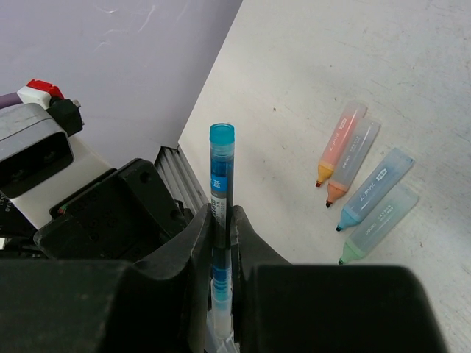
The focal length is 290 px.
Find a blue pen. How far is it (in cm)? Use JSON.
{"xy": [396, 163], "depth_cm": 26.7}
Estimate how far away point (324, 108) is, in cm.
35.9
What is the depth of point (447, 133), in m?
0.248
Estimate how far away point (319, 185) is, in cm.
33.9
